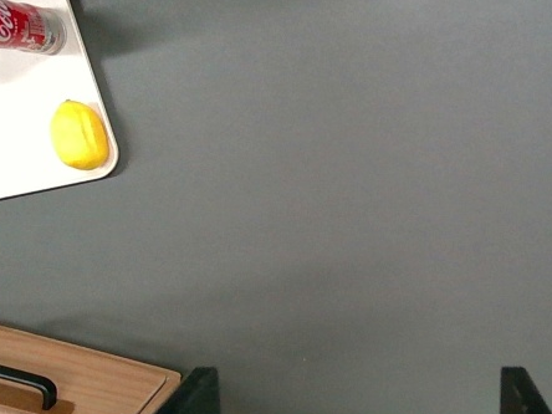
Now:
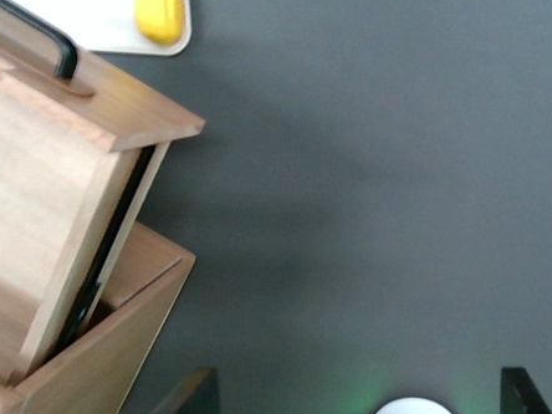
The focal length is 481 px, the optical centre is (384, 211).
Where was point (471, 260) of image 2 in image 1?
[464, 298]
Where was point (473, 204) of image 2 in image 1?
[448, 242]
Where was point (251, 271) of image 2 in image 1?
[243, 372]
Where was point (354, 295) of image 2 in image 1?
[355, 367]
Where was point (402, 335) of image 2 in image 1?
[416, 395]
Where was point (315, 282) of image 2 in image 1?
[311, 366]
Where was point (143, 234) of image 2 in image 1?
[120, 365]
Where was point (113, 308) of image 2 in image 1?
out of view
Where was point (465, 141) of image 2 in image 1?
[422, 181]
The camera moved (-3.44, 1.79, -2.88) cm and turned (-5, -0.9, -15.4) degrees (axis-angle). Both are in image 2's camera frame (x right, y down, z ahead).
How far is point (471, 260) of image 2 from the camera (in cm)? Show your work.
Same point in image 1: (464, 298)
Lens distortion: small
Without the rotation = (464, 298) rotated by (5, 0.9, 15.4) degrees = (450, 275)
Disparity in x = 450 − 471 = -21 px
Pixels from centre = 450 − 384 = 66 px
Depth = (focal length × move right − pixels from centre × move ahead) / disparity = (481 × (-3.44) − 66 × (-2.88)) / (-21) = (-1654.64 − (-190.08)) / (-21) = -1464.56 / (-21) = 69.7 cm
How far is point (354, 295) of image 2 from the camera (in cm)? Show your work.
Same point in image 1: (355, 367)
Lens distortion: small
Without the rotation = (355, 367) rotated by (5, 0.9, 15.4) degrees = (329, 310)
Disparity in x = 329 − 354 = -25 px
Pixels from centre = 329 − 384 = -55 px
Depth = (focal length × move right − pixels from centre × move ahead) / disparity = (481 × (-3.44) − (-55) × (-2.88)) / (-25) = (-1654.64 − 158.4) / (-25) = -1813.04 / (-25) = 72.5 cm
